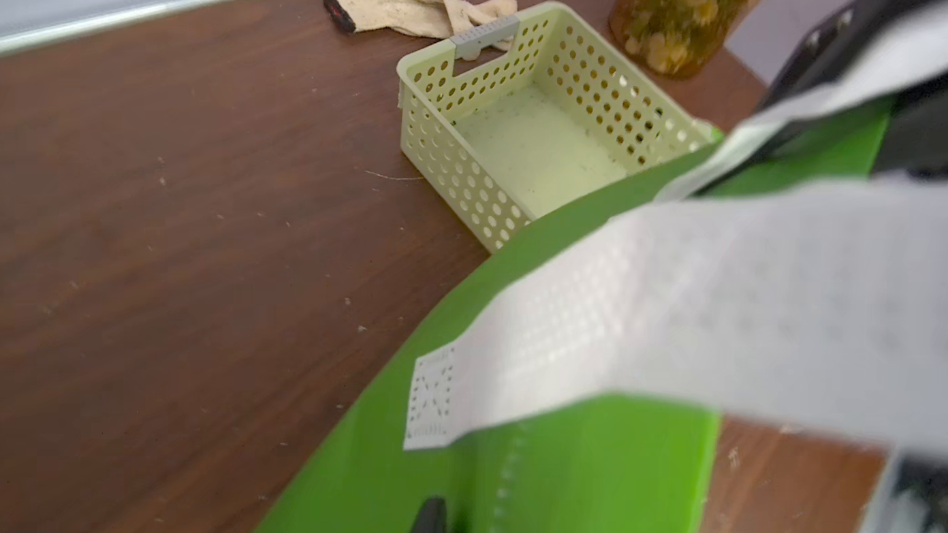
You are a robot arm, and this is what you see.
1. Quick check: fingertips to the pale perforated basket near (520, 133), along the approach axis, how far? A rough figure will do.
409mm ahead.
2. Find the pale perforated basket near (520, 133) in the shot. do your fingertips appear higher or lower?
The fingertips are lower in the shot.
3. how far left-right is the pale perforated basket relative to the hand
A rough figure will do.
Probably 50mm right.
